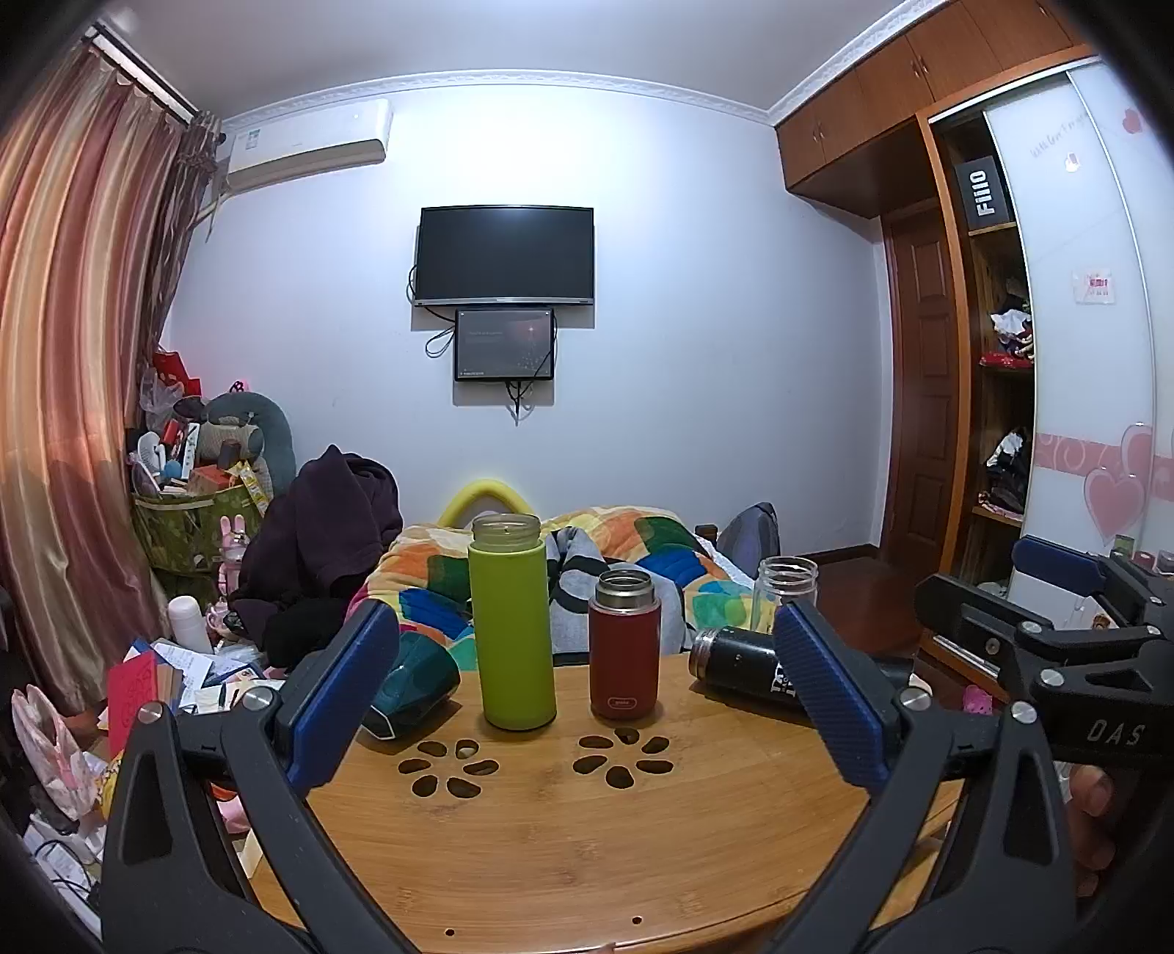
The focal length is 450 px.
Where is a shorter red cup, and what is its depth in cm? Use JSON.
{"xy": [624, 646], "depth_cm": 33.9}
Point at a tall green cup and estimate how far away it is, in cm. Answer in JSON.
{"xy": [512, 624], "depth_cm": 32.7}
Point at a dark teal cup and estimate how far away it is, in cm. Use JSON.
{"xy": [412, 683], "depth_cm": 31.7}
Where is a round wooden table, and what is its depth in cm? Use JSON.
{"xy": [558, 830], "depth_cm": 22.1}
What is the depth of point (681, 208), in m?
1.830
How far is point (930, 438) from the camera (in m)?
1.866
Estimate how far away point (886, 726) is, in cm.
6.1
